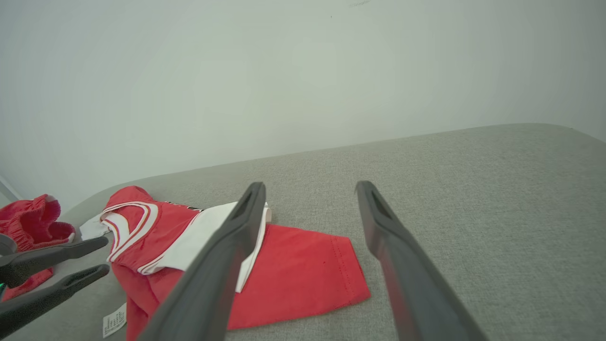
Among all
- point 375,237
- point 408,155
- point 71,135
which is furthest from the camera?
point 71,135

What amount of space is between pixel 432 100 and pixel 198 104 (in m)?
0.56

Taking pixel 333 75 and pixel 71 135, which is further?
pixel 71 135

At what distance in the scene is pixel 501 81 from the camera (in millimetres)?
455

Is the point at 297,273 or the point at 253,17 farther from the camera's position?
the point at 253,17

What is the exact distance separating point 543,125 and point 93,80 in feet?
3.35

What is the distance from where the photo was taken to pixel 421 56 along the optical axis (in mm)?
459

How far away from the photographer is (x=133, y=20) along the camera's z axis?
519 millimetres

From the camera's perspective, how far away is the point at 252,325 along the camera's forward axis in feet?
0.63

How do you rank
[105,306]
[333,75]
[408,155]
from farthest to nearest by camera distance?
[333,75] > [408,155] > [105,306]

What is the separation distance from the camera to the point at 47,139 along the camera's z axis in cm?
76.4

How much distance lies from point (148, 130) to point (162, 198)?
0.35m

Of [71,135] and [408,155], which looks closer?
[408,155]

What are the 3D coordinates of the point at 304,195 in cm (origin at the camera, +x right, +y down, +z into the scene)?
(0.1, 3.8, 32.7)

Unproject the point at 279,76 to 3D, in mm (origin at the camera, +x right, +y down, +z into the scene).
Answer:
(-55, -210, 530)

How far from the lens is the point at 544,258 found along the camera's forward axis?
183mm

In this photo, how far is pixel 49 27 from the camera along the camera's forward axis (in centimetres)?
55.7

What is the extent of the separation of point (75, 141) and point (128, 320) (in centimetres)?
82.6

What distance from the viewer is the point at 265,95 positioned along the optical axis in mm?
561

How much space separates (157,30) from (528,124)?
771 millimetres

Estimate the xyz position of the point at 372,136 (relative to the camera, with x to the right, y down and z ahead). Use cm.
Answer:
(16.9, -7.7, 56.7)

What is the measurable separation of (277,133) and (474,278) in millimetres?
504

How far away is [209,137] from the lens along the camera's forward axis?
2.130 feet
